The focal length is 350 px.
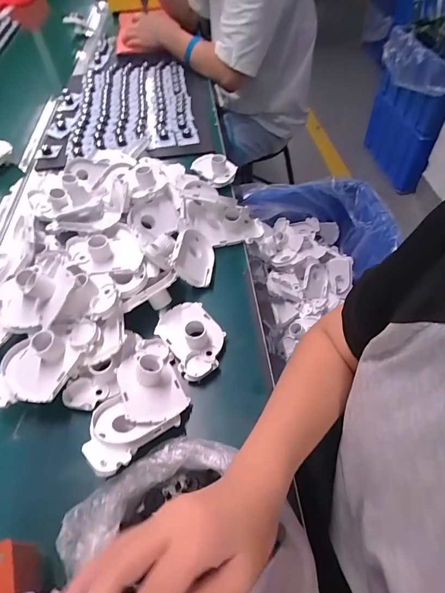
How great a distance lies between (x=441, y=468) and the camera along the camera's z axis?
22.9cm

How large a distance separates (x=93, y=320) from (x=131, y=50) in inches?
36.00

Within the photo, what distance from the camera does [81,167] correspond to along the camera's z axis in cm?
62.4

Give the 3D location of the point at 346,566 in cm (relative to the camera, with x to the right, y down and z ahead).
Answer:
(12.0, 26.0, 34.2)

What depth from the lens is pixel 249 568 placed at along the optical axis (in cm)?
20.4

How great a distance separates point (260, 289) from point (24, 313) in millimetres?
447

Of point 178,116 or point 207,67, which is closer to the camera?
point 178,116

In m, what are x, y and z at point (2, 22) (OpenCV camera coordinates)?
(-0.735, -0.915, 1.185)

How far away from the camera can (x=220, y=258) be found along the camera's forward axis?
53.5 centimetres

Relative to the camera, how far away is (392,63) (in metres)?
1.347

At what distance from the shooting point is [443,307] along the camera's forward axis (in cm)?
22.6

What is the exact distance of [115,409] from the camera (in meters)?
0.373

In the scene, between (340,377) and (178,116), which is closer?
(340,377)

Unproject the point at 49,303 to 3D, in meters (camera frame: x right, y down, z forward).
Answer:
(-0.203, 0.009, 0.415)

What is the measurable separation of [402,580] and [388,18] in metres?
2.526

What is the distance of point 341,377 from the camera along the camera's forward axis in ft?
1.140

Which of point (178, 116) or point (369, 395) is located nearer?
point (369, 395)

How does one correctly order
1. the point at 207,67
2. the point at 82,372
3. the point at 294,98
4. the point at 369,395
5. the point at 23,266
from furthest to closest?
the point at 294,98, the point at 207,67, the point at 23,266, the point at 82,372, the point at 369,395

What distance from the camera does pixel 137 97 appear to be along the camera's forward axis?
811 mm

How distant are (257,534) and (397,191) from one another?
1.680 meters

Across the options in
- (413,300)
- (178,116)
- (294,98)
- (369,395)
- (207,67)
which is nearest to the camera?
(413,300)

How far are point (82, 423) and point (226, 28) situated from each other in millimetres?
895

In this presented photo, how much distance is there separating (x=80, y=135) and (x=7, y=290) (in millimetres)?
431
